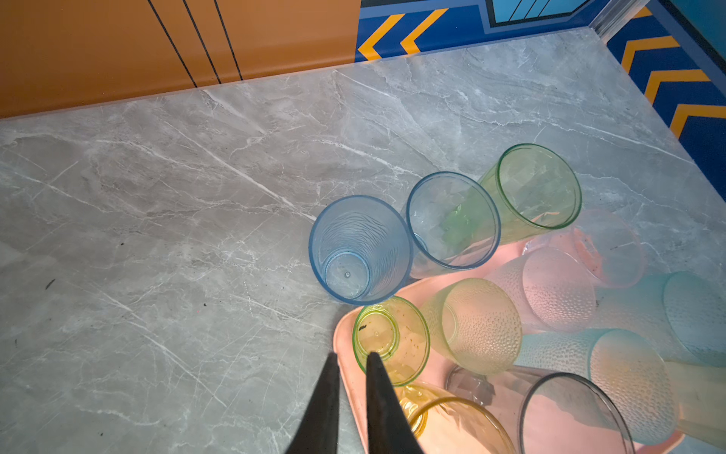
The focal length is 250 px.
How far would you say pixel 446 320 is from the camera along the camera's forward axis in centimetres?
22.5

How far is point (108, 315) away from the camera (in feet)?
0.938

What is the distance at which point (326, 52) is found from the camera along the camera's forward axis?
1.447ft

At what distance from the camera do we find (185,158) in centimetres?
35.5

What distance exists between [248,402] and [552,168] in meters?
0.390

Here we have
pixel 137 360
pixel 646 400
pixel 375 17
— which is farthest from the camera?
pixel 375 17

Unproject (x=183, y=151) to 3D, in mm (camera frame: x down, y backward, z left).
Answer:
(-94, -358, 242)

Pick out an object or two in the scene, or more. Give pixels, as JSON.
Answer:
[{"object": "small green glass", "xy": [389, 338]}]

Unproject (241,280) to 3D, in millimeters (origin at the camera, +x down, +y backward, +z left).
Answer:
(66, -314, 140)

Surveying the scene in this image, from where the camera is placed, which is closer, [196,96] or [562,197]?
[562,197]

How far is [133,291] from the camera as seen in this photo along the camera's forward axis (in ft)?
0.972

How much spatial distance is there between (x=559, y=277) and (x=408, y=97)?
1.084 feet

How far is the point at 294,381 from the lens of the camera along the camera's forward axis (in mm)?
286

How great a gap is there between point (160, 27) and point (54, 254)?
0.295 metres

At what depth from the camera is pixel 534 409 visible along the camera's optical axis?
0.178 m

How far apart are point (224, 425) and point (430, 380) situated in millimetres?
230

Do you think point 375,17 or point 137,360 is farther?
point 375,17

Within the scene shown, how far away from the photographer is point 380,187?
0.375 meters
